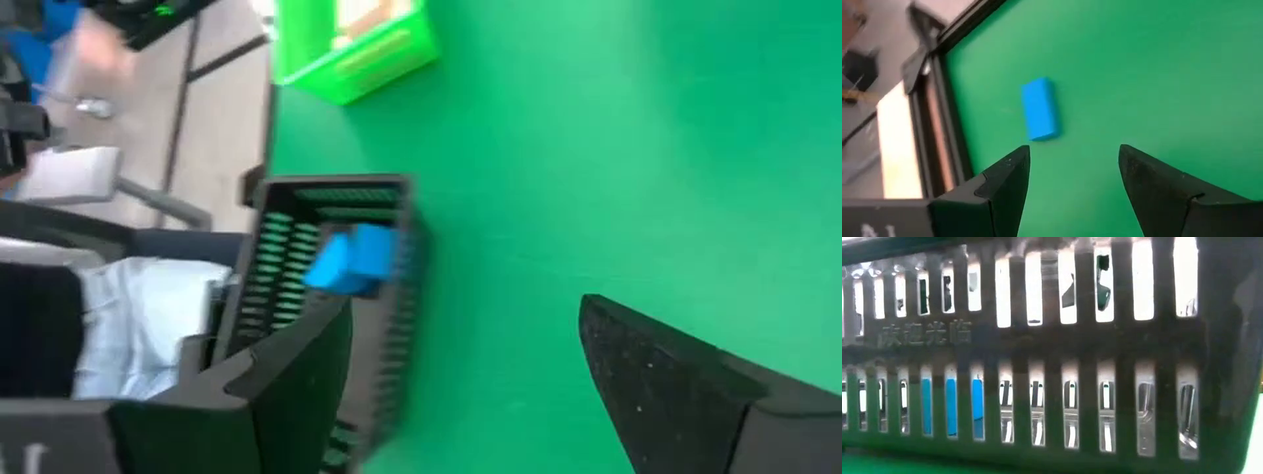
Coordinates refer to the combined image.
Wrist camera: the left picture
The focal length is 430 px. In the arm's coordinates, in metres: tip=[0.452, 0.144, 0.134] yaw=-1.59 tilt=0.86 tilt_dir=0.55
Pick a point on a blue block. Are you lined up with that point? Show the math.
Blue block: pixel (358, 259)
Spot straight below the gripper: (580, 348)
Gap right in the picture ≈ -0.111 m
Gap up in the picture ≈ 0.053 m
Picture right, in the arm's axes = (cos(yaw), sin(yaw)) = (cos(-1.59), sin(-1.59)) = (-0.019, -1.000)
Picture up, in the arm's axes = (-sin(yaw), cos(yaw)) = (1.000, -0.019)
Move = gap right × picture right + gap up × picture up = -0.111 × (-0.019, -1.000) + 0.053 × (1.000, -0.019) = (0.055, 0.110) m
New position = tip + move = (0.452, 0.144) + (0.055, 0.110) = (0.507, 0.254) m
Distance to move = √(0.055² + 0.110²) = 0.123 m
Lined up (within 0.02 m)? 0.123 ≥ 0.02, so no
